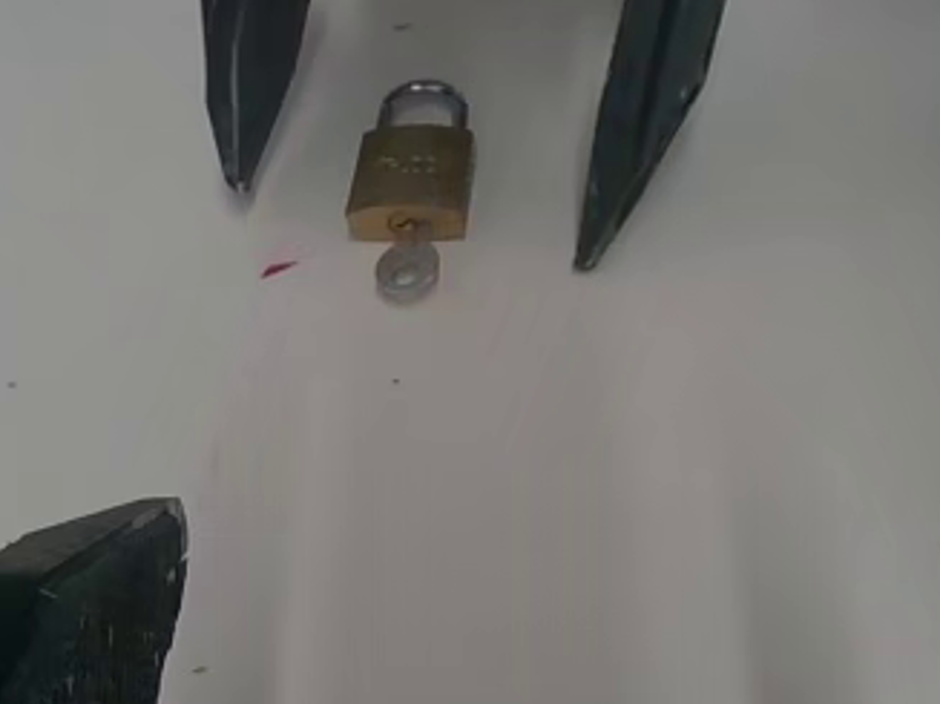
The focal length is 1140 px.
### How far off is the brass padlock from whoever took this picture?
218 millimetres

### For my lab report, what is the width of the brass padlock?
22 millimetres

